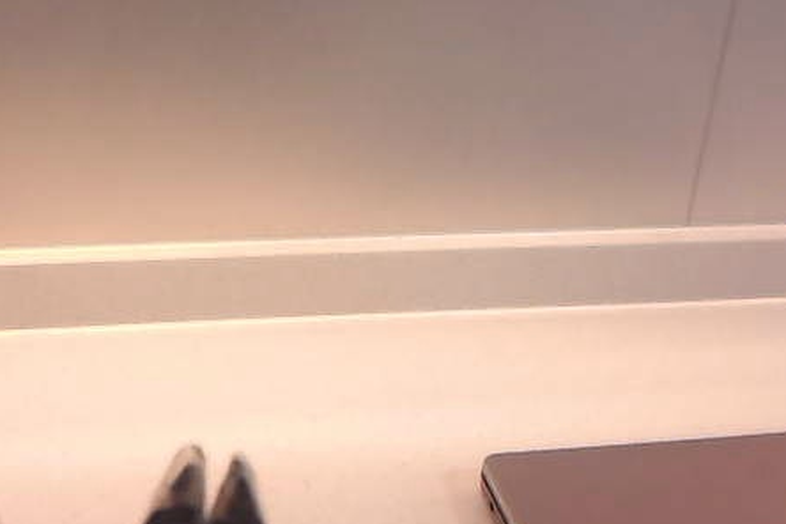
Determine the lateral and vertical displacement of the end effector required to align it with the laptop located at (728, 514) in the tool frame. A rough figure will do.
201 millimetres to the right, then 226 millimetres down
